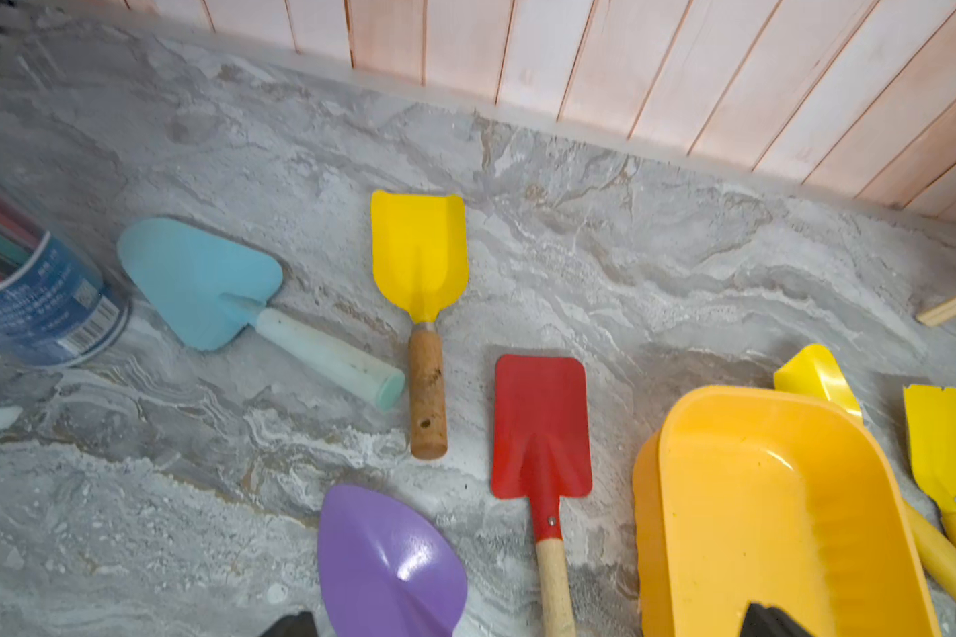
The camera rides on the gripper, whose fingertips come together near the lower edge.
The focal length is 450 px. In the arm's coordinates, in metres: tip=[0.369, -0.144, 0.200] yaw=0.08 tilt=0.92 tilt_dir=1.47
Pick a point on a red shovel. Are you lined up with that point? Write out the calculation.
Red shovel: pixel (542, 427)
Going straight down, the gripper lands at: (455, 604)
Gap right in the image ≈ 0.052 m
Gap up in the image ≈ 0.101 m
Image right, in the arm's axes = (cos(yaw), sin(yaw)) = (cos(0.08), sin(0.08)) = (0.997, 0.080)
Image up, in the arm's axes = (-sin(yaw), cos(yaw)) = (-0.080, 0.997)
Move = gap right × image right + gap up × image up = 0.052 × (0.997, 0.080) + 0.101 × (-0.080, 0.997) = (0.044, 0.105) m
Goal = tip + move = (0.369, -0.144) + (0.044, 0.105) = (0.413, -0.039) m
Length of the move = √(0.044² + 0.105²) = 0.114 m
Lined up (within 0.02 m)? 0.114 ≥ 0.02, so no
